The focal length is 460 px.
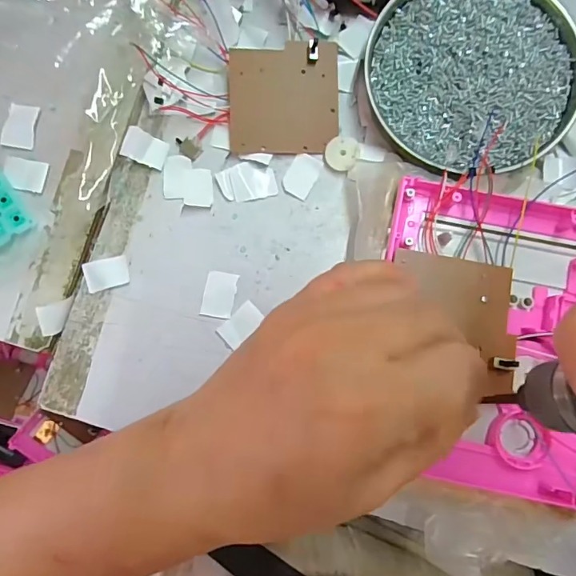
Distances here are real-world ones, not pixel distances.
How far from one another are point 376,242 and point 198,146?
13.8 centimetres

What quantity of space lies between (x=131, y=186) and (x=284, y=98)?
0.392 ft

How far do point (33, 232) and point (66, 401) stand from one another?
11.2cm

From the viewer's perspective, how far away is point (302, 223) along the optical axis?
0.308 meters

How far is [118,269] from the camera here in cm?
30.5

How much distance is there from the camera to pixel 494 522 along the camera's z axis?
0.252 meters

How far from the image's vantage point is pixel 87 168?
0.998ft

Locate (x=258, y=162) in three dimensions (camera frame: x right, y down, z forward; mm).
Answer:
(-20, -84, 308)

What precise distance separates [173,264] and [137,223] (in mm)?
38

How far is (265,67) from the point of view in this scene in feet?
1.005

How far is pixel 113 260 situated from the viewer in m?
0.306

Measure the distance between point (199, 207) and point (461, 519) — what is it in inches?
9.70

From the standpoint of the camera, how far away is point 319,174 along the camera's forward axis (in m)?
0.310

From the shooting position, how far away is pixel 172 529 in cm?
16.1

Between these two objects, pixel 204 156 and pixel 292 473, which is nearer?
pixel 292 473

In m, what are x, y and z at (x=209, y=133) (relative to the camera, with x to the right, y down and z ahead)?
(-0.054, -0.105, 0.312)

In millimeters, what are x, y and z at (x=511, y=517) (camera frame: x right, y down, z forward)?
(123, 126, 251)

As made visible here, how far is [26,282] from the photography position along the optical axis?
297 millimetres

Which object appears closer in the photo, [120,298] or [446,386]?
[446,386]

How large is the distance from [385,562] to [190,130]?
1.065ft
